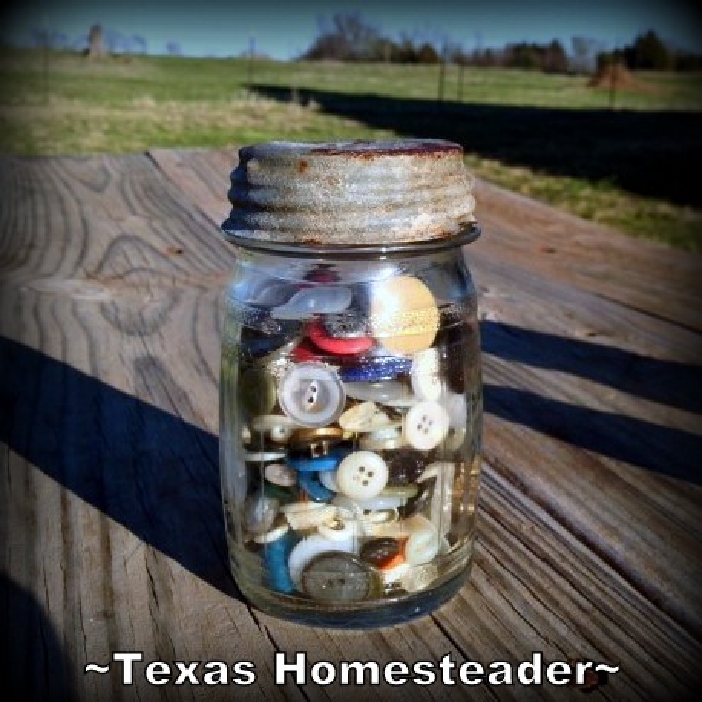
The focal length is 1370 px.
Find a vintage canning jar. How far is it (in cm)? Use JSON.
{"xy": [350, 379], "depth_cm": 39.1}
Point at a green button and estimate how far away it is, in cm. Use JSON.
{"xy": [339, 578], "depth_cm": 39.7}
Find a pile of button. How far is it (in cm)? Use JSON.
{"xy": [350, 437], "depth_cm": 39.0}
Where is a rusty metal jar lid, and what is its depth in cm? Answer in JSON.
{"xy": [348, 195], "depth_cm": 37.1}
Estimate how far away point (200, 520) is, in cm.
45.3
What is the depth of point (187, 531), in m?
0.445
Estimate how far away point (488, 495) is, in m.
0.470
